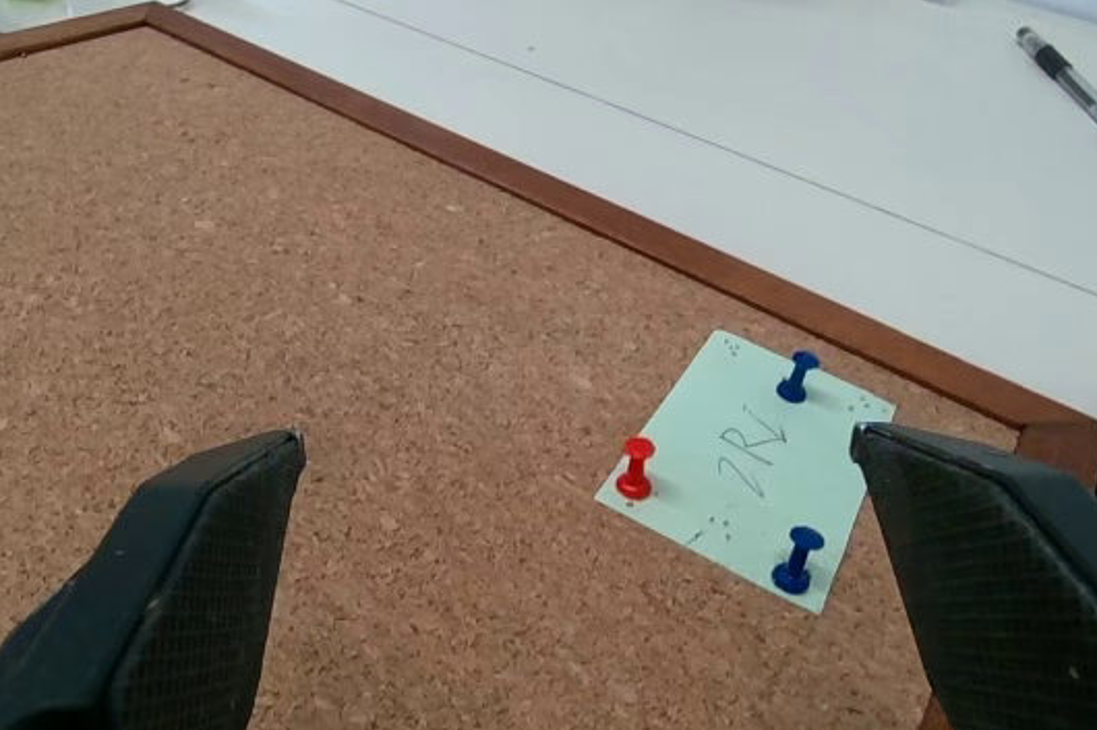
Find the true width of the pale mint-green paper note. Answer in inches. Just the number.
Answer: 1.9
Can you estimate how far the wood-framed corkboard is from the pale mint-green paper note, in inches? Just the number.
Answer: 4.3
